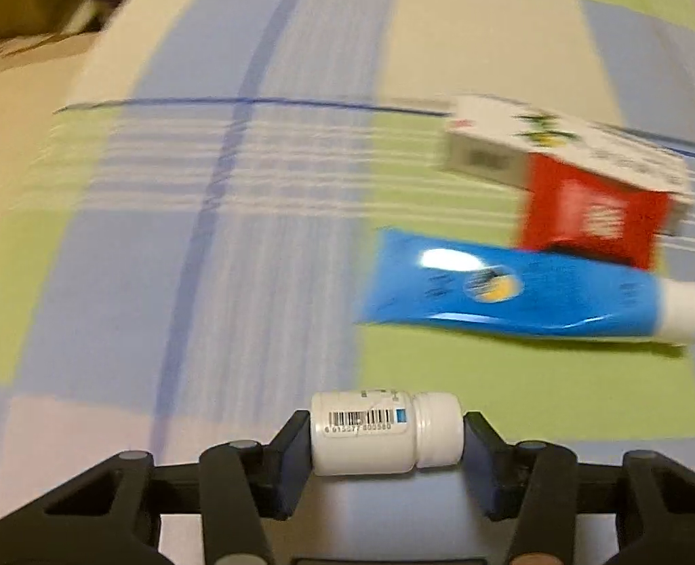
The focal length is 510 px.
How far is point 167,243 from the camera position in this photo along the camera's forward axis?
21.7cm

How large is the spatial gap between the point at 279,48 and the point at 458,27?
0.117m

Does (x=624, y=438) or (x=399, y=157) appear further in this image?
(x=399, y=157)

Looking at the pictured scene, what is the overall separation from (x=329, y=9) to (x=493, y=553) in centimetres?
32.6

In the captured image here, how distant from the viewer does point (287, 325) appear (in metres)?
0.197

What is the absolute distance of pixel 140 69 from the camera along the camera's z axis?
282mm

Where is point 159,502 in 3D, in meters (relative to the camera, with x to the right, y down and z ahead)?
(-0.040, 0.045, 0.093)

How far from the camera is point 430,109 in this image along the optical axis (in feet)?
0.848

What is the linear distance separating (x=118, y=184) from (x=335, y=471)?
18.0 centimetres

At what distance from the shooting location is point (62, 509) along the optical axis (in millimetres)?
73

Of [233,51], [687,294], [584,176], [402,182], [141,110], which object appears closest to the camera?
[687,294]

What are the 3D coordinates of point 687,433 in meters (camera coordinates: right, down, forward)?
(0.139, 0.062, 0.167)

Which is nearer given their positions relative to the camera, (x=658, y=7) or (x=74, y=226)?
(x=74, y=226)

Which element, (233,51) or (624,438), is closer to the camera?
(624,438)

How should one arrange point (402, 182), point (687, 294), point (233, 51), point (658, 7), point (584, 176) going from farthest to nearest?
1. point (658, 7)
2. point (233, 51)
3. point (402, 182)
4. point (584, 176)
5. point (687, 294)

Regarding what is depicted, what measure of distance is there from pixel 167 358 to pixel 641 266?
0.653 ft

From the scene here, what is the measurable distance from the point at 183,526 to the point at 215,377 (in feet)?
0.189

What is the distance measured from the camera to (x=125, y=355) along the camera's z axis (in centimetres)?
19.0

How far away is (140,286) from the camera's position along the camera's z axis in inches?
8.10

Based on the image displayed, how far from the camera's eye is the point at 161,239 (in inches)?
8.60

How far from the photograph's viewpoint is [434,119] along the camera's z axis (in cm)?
25.5

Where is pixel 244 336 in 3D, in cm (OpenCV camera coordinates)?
(-4.0, 2.1, 19.4)

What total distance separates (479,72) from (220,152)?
15.6 cm
